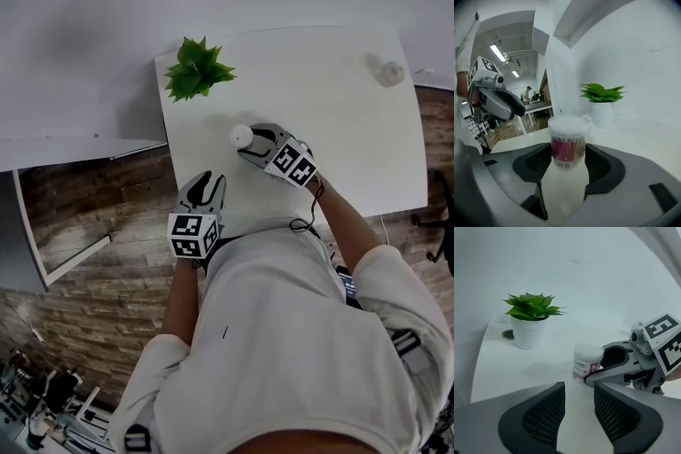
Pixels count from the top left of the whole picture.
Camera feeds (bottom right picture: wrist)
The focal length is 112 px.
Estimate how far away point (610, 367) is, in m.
0.185
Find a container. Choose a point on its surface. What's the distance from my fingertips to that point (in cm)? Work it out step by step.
Where the fingertips would meet: pixel (586, 378), depth ≈ 11.0 cm
Container: pixel (588, 359), depth ≈ 18.2 cm
Forward = object depth − fingertip depth = 18.2 − 11.0 = 7.2 cm
Right of the fingertips ≈ 0.8 cm
Down from the fingertips ≈ 0.2 cm
Distance = √(forward² + right² + down²) = √(7.2² + 0.8² + 0.2²) = 7.2 cm
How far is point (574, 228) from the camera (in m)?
0.362
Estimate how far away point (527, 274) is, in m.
0.366
